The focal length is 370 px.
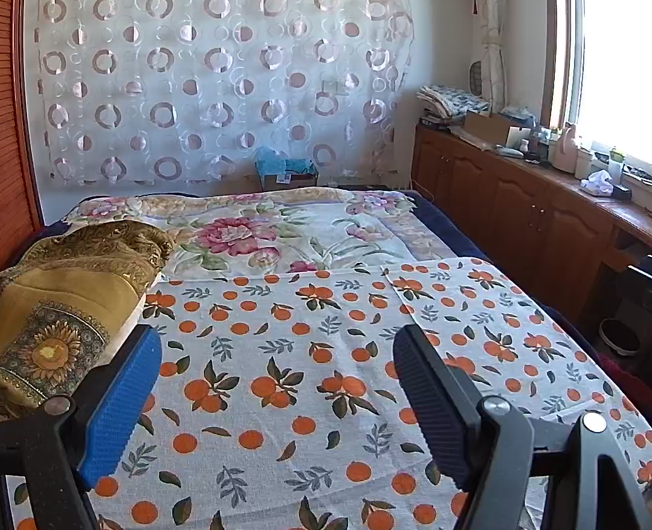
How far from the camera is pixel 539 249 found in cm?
136.9

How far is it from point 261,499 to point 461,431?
0.215m

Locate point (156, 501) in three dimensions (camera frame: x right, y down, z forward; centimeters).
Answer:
(-11.3, 17.4, 20.9)

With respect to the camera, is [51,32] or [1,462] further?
[51,32]

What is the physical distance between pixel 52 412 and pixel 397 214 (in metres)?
1.393

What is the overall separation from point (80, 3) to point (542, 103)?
2.435 m

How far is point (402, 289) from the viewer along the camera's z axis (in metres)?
0.482

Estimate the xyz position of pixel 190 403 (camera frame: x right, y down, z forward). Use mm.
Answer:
(-115, 124, 298)

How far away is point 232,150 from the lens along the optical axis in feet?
6.228

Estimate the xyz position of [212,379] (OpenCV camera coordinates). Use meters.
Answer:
(-0.103, 0.108, 0.325)

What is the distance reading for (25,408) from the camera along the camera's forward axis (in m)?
0.195

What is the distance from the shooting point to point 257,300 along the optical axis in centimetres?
43.8

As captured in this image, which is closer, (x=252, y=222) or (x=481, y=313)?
(x=481, y=313)

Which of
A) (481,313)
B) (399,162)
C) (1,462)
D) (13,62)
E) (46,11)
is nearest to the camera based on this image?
(1,462)

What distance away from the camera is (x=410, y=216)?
138.2cm

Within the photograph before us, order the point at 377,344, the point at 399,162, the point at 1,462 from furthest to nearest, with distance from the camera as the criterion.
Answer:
the point at 399,162, the point at 377,344, the point at 1,462

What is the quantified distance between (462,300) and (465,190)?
58.70 inches

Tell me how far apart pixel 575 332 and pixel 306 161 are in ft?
5.244

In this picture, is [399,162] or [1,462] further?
[399,162]

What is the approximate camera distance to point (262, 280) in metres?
0.476

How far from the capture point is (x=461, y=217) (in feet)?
6.068

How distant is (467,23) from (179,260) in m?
2.165

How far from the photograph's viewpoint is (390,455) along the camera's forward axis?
0.270 m
